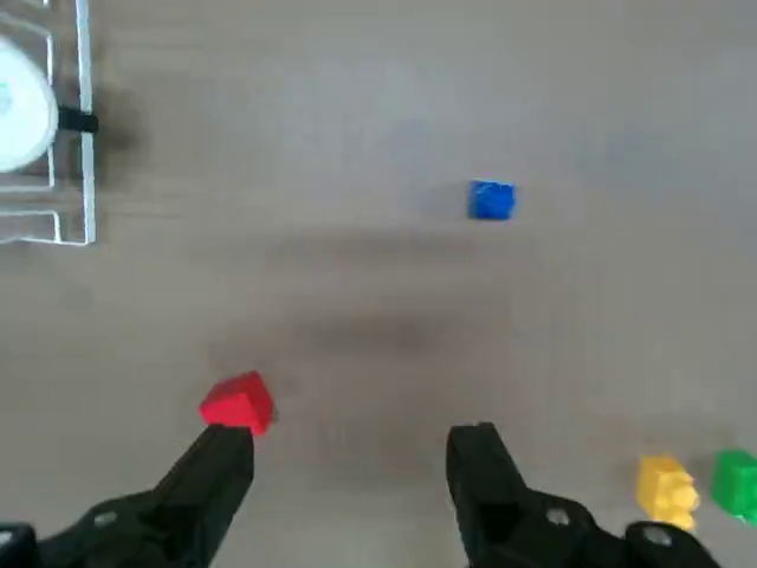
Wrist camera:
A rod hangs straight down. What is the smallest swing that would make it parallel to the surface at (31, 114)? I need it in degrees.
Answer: roughly 67°
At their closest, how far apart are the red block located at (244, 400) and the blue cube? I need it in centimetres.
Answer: roughly 25.9 centimeters
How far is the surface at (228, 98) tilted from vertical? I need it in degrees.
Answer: roughly 90°
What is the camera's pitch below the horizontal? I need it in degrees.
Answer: roughly 77°
